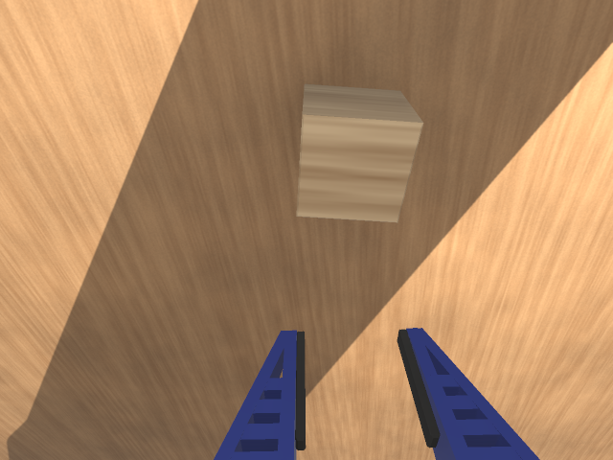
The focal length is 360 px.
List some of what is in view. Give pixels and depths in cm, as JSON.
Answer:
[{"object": "cube", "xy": [355, 152], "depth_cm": 10.5}]

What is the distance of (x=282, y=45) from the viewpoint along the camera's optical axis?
119mm

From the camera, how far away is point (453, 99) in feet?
0.422

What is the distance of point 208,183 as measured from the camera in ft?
0.492

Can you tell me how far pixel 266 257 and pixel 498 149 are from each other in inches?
4.29

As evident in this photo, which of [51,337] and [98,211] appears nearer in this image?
[98,211]

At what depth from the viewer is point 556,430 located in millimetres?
269

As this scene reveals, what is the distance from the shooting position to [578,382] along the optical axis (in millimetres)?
232

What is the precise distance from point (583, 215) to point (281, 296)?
14.4 centimetres

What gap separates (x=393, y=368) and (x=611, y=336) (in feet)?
0.406

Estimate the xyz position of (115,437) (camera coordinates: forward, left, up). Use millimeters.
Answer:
(285, 152, -165)

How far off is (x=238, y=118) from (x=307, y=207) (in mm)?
46

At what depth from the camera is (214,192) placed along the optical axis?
15.2cm

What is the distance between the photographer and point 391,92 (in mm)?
124

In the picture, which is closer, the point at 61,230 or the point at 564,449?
the point at 61,230

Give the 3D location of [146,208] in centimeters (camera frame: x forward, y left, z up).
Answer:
(15.8, 7.0, 0.9)

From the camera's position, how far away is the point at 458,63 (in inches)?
4.79

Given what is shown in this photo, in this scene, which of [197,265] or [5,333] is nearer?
[197,265]
